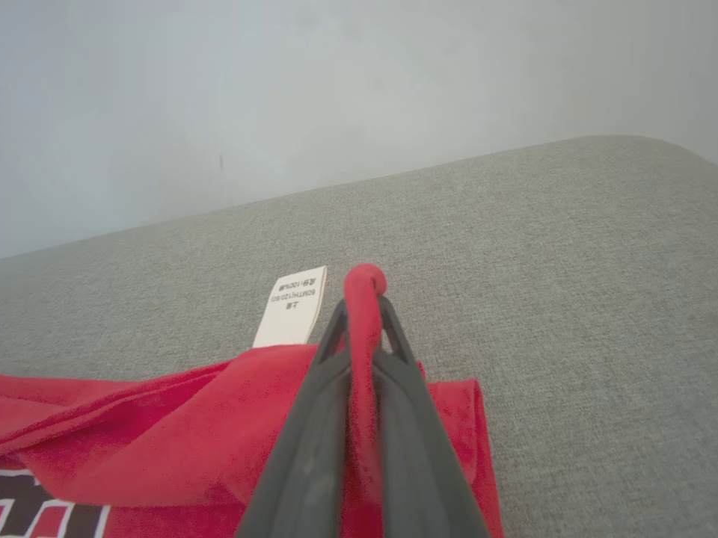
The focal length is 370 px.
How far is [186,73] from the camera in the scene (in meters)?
0.45

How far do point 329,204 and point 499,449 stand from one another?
9.45 inches

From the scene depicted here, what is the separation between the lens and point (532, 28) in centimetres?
41.4

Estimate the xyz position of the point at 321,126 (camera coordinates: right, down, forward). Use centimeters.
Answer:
(-4.7, -17.8, 47.5)

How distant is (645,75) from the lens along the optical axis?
1.418ft

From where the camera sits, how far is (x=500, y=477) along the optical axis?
0.12 metres

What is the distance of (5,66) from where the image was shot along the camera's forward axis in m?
0.44

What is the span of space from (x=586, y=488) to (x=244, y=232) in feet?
0.91

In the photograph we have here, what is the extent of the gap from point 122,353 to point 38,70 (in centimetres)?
43.3

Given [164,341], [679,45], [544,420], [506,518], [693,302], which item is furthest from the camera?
[679,45]

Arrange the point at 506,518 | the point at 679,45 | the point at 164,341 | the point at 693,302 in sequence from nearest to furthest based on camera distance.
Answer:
1. the point at 506,518
2. the point at 693,302
3. the point at 164,341
4. the point at 679,45

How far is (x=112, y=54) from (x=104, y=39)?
0.050 feet

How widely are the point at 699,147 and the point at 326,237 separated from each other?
544 mm

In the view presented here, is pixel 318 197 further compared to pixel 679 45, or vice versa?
pixel 679 45

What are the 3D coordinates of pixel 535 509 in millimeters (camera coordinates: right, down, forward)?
(58, 79, 111)

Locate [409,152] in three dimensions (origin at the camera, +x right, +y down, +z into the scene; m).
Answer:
(0.066, -0.152, 0.490)

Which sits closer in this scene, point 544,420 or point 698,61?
point 544,420

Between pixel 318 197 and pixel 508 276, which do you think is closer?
pixel 508 276

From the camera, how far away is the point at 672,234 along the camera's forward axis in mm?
201

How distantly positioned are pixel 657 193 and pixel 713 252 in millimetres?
70

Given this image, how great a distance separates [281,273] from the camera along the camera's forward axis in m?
0.24

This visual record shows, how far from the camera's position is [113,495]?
12.7 centimetres

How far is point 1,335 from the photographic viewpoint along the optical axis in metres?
0.25
